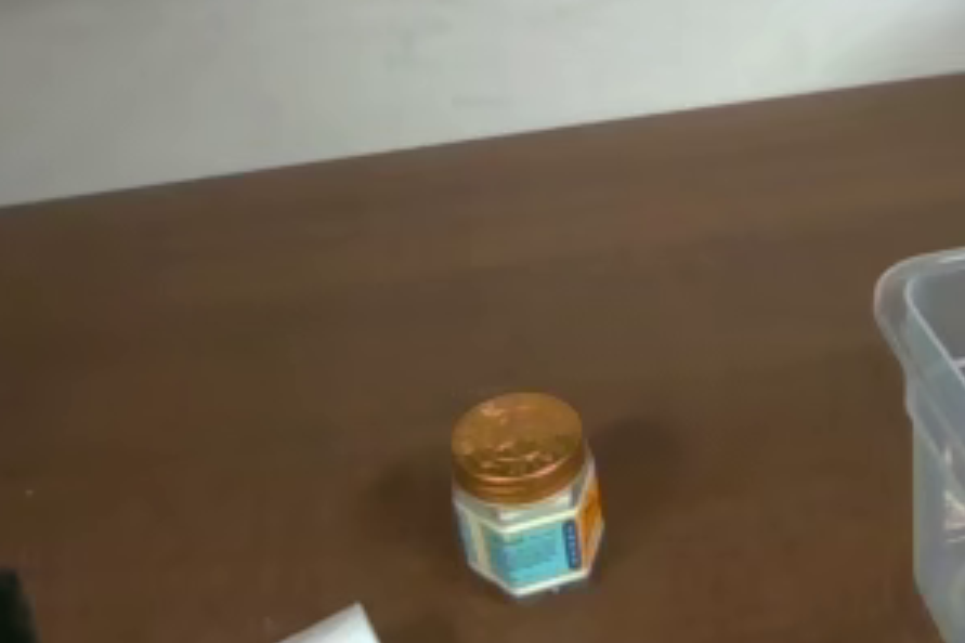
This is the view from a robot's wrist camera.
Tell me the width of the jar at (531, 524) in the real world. 1.6 in
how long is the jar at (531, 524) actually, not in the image 2.4 in
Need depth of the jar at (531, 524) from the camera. 12.1 in
